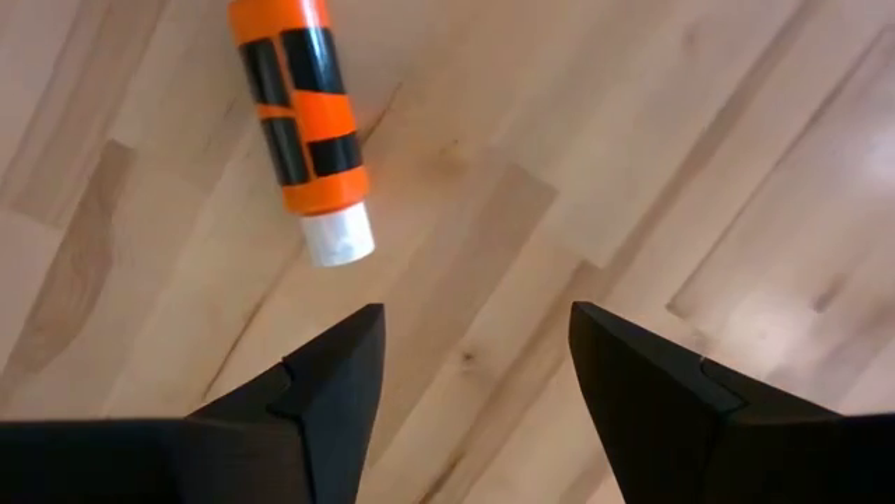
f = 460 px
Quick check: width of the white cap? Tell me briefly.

Somewhere near 0.027 meters.

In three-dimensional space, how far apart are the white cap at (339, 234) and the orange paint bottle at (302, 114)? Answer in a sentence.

That's roughly 0.047 meters.

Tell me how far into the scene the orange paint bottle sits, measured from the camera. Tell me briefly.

0.161 meters from the camera.

